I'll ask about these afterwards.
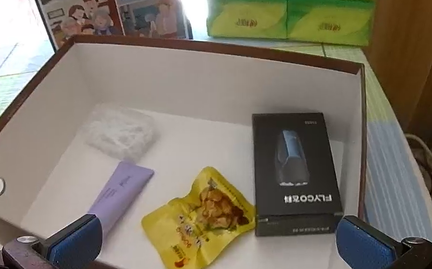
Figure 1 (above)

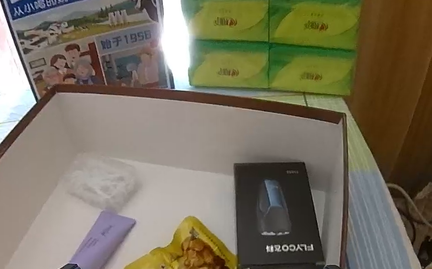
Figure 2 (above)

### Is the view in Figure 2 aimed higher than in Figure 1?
yes

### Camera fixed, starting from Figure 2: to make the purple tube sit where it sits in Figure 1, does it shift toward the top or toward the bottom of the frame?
toward the top

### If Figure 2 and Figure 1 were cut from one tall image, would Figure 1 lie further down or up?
down

